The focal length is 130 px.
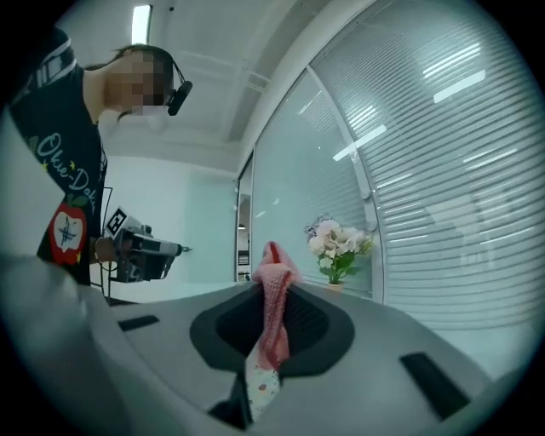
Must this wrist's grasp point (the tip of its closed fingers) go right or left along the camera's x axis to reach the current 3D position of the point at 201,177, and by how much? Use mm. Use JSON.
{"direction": "left", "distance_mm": 1310}

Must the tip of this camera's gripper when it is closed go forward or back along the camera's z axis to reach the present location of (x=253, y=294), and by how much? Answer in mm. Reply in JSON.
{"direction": "back", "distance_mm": 27}

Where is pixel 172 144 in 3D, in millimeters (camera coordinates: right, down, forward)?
(-2064, -1459, 1980)

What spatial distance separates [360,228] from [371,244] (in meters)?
0.10

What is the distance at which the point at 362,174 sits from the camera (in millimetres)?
362

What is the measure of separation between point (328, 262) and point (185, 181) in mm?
2481

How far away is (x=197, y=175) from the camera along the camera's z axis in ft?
6.72

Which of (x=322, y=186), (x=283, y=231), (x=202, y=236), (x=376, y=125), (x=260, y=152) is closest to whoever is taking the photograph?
(x=376, y=125)

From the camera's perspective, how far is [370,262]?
1.017 feet

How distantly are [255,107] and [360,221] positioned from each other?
2.64 metres

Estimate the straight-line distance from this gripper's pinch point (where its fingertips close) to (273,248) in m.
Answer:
0.03

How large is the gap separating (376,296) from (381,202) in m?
0.27

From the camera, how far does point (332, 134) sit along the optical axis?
49.4cm

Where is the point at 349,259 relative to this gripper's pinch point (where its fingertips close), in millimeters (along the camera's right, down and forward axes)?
(181, 47, 160)

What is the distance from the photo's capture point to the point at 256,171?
138.3 cm

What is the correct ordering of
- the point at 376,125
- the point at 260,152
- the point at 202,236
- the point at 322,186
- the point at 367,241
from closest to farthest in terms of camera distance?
the point at 367,241 → the point at 376,125 → the point at 322,186 → the point at 260,152 → the point at 202,236

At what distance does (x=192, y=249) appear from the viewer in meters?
1.73

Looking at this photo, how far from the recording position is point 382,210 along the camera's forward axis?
310 millimetres

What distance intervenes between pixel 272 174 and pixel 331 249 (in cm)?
85.4

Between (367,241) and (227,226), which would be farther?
(227,226)

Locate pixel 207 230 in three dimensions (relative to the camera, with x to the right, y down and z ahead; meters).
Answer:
(-1.070, 0.220, 1.894)

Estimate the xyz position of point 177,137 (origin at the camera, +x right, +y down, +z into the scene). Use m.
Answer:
(-2.036, -1.658, 2.055)

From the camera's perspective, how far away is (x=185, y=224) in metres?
1.78

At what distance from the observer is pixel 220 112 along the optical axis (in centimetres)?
194.4

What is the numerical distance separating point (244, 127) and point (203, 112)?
885mm

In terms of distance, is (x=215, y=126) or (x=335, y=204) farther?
(x=215, y=126)

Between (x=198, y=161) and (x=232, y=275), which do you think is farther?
(x=198, y=161)
